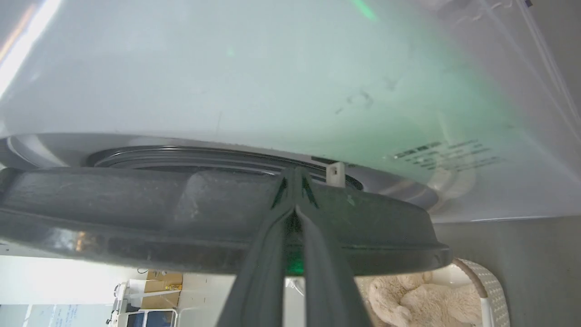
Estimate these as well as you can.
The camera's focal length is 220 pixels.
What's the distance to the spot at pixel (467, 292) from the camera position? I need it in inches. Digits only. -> 15.6
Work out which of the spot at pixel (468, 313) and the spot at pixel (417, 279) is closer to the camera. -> spot at pixel (468, 313)
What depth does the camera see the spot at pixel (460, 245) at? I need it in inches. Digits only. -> 18.3
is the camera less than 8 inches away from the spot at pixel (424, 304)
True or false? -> False.
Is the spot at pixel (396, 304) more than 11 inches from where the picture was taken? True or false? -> True.
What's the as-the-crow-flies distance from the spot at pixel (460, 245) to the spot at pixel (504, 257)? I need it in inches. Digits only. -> 2.9
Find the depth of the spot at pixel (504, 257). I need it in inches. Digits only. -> 16.0
